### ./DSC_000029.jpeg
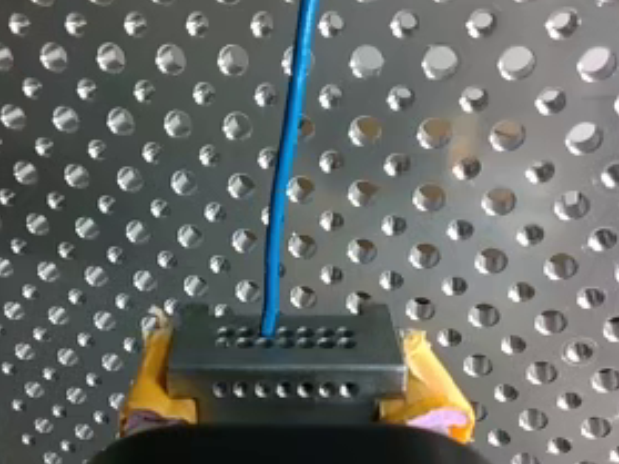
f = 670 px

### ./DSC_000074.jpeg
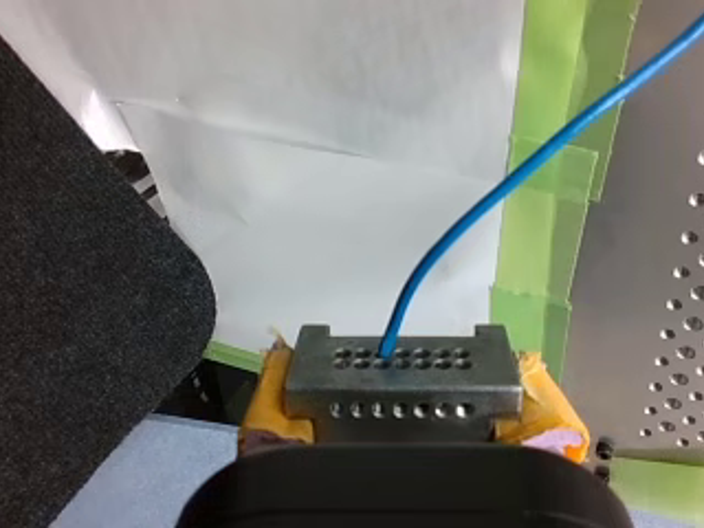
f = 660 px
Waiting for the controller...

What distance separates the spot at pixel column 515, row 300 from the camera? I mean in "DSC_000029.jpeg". approximately 21.6 cm
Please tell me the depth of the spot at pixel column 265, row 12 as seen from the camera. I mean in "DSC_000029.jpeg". approximately 19.4 cm
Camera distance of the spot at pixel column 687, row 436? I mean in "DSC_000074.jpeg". approximately 36.0 cm
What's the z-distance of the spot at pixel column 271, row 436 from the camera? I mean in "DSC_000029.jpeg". approximately 8.2 cm
